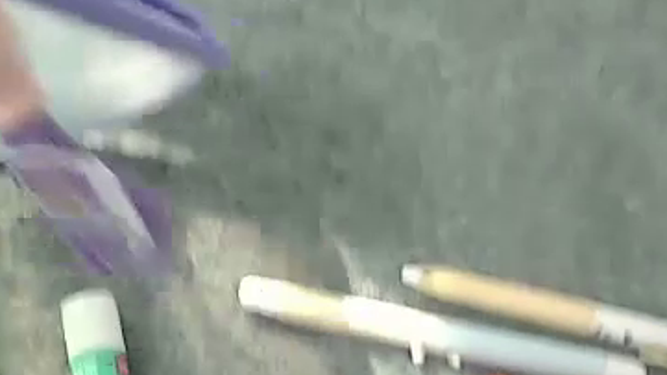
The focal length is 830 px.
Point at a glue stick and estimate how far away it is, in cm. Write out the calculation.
Location: (97, 355)
Opposite edges: (69, 358), (123, 348)
Span in pixels = √((123 - 69)² + (358 - 348)²) = 55 px
True span ≈ 1.9 cm
Distance from the camera = focal length · true span / span in pixels = 830 · 1.9 / 55 = 28.7 cm
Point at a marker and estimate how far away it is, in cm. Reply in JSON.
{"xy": [418, 331], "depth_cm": 29.4}
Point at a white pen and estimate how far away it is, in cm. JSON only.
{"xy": [664, 342], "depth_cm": 28.9}
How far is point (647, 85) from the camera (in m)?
0.331
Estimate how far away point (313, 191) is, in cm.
32.0
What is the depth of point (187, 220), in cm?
31.7
